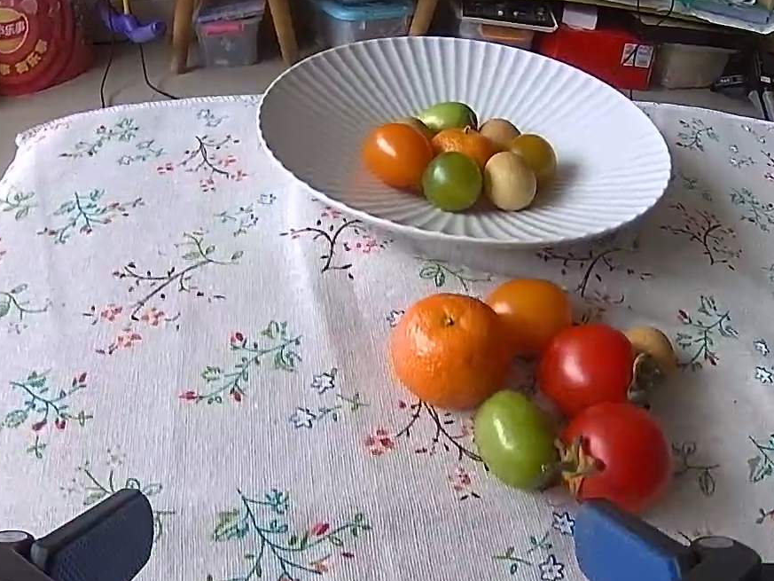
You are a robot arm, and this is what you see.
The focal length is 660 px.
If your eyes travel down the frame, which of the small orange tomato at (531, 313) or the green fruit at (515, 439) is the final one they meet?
the green fruit
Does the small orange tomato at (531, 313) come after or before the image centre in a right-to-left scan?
before
